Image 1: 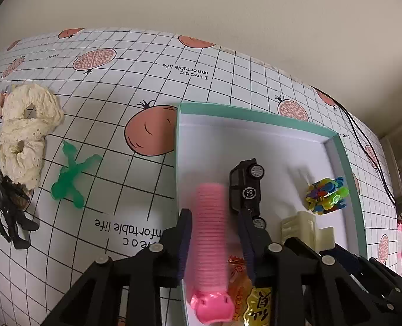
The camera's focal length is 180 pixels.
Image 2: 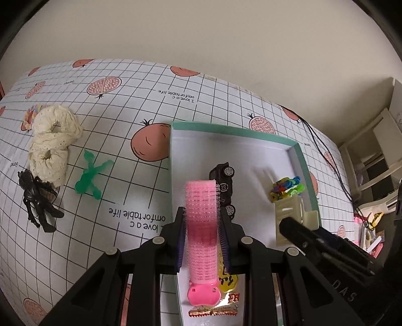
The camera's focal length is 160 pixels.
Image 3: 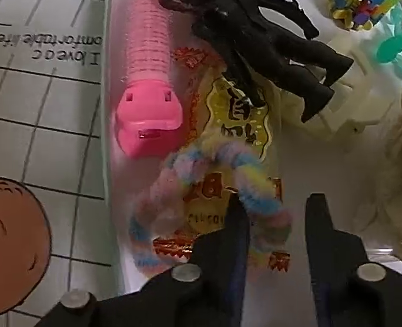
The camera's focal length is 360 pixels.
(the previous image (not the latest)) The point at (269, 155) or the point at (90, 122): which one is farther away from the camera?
point at (269, 155)
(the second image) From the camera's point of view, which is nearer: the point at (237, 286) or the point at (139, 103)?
point at (237, 286)
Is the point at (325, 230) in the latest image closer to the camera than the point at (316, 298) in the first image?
no
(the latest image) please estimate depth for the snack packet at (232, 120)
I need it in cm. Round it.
15
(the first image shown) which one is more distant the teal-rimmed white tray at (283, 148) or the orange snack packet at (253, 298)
teal-rimmed white tray
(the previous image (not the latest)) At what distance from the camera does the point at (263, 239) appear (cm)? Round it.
18
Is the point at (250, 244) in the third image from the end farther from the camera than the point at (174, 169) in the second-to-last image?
no
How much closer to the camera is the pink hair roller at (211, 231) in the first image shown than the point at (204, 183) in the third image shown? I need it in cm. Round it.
2
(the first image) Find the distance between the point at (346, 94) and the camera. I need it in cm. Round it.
33
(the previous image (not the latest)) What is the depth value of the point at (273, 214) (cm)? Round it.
20
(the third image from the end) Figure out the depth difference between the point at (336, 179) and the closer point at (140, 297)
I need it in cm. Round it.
11
